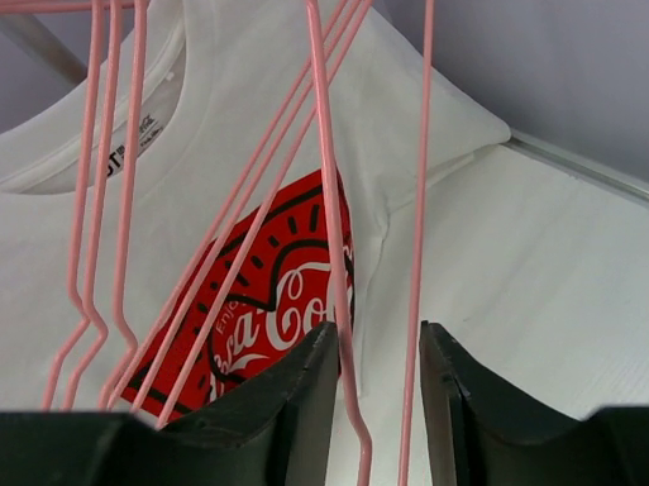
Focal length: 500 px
The gripper tips — how far from the t-shirt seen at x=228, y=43? [cm] Tell me briefly. About 26.1 cm straight-line.
In this picture, how far from the camera is the red logo? [cm] Tell me briefly. Roughly 44.2 cm from the viewpoint.
Is the red logo on the gripper's right or left side? Tell me briefly. Left, as far as I can tell.
